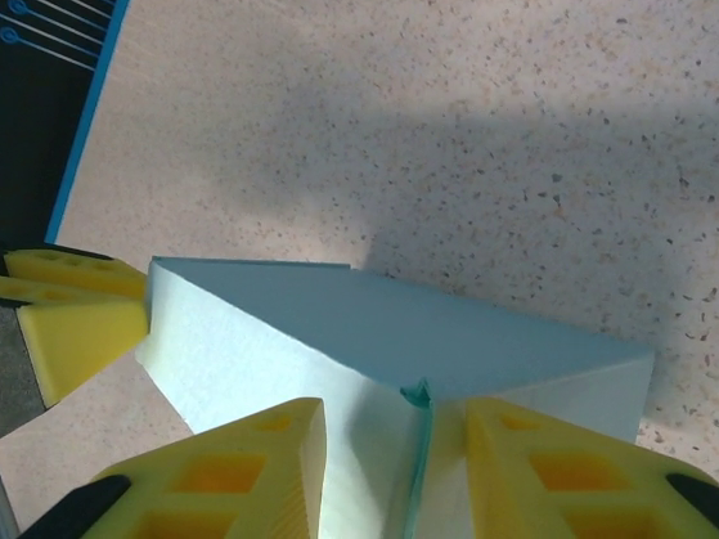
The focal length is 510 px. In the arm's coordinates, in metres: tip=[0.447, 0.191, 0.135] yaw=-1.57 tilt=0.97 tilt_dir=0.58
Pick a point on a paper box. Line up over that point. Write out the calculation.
Paper box: at (396, 327)
Spot straight below the gripper: (392, 422)
Error right in the image ≈ -0.027 m
Error up in the image ≈ 0.023 m
Image right, in the arm's axes = (cos(yaw), sin(yaw)) = (cos(-1.57), sin(-1.57)) = (0.001, -1.000)
Image up, in the arm's axes = (-sin(yaw), cos(yaw)) = (1.000, 0.001)
Move = error right × image right + error up × image up = -0.027 × (0.001, -1.000) + 0.023 × (1.000, 0.001) = (0.023, 0.027) m
Target = tip + move = (0.447, 0.191) + (0.023, 0.027) = (0.470, 0.218) m
Length of the move = √(0.023² + 0.027²) = 0.035 m
Lined up before moving (within 0.02 m)? 0.035 ≥ 0.02, so no
